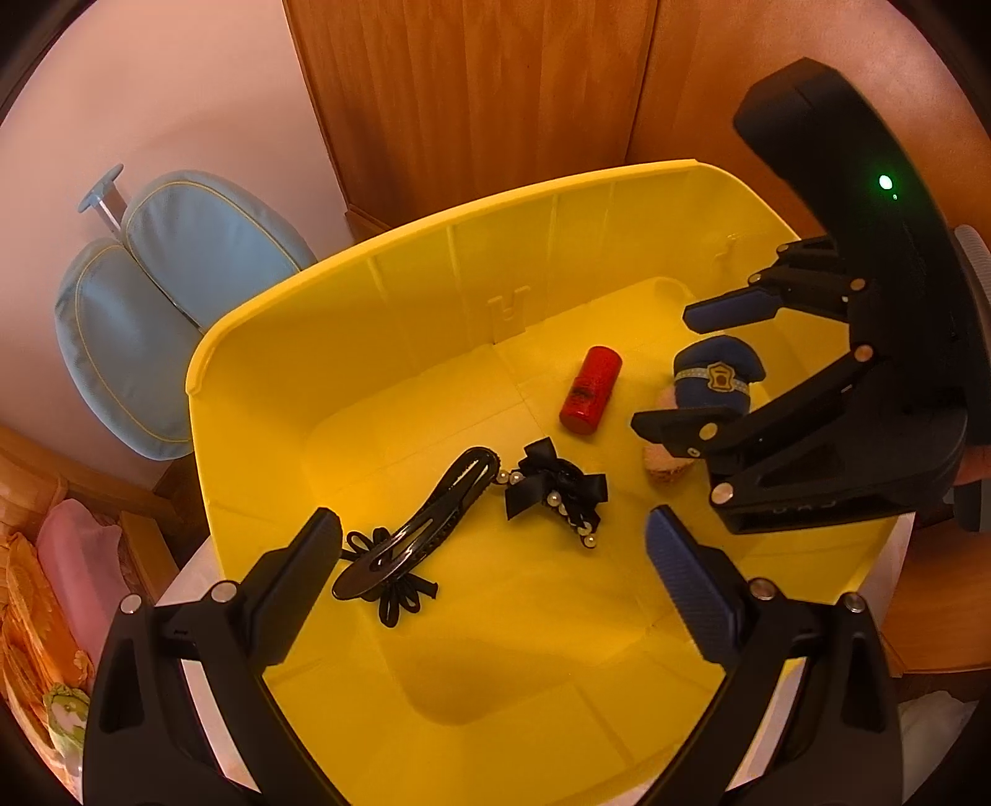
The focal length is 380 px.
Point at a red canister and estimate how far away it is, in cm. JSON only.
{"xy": [589, 393], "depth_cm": 21.7}
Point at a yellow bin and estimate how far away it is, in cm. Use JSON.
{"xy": [552, 676], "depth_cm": 17.8}
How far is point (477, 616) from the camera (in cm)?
19.4
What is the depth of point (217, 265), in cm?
41.8
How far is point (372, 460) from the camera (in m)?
0.233
